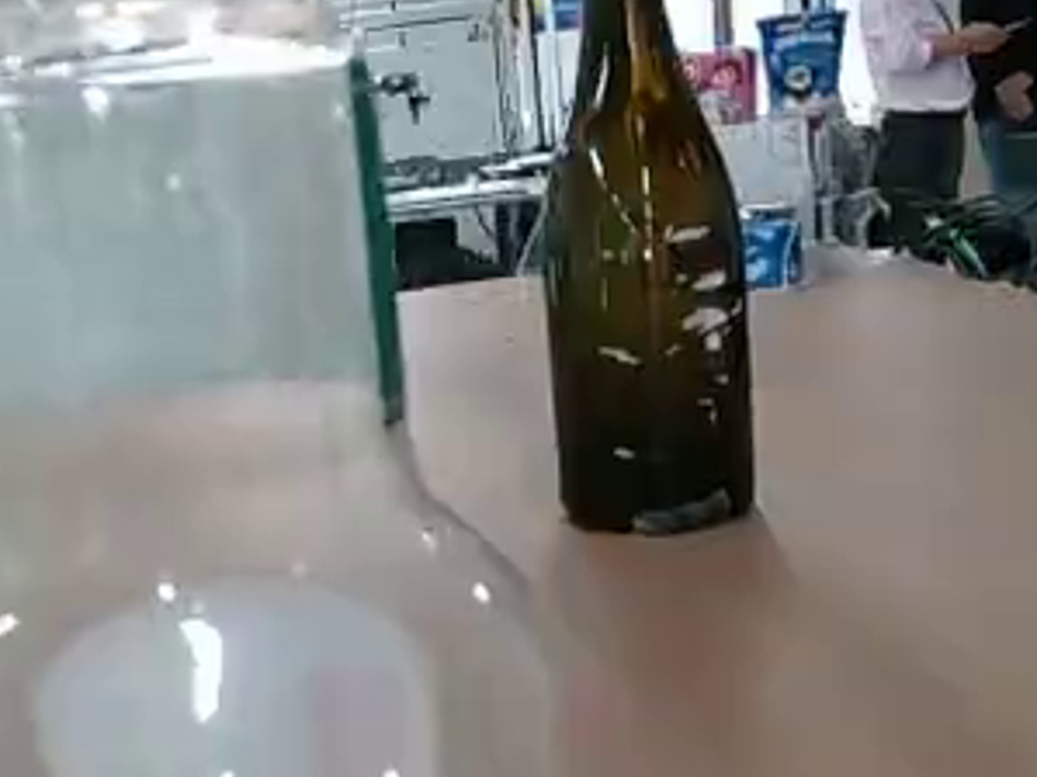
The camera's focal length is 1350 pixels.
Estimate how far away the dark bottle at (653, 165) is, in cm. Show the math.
Real size ≈ 6.7 cm
Opposite edges: (556, 173), (719, 161)
Apparent size = √((719 - 556)² + (173 - 161)²) = 163 px
Depth = focal length × real size / apparent size = 1350 × 6.7 / 163 = 55.5 cm
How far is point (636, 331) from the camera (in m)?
0.552
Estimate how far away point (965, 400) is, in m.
0.753
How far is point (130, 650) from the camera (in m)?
0.093
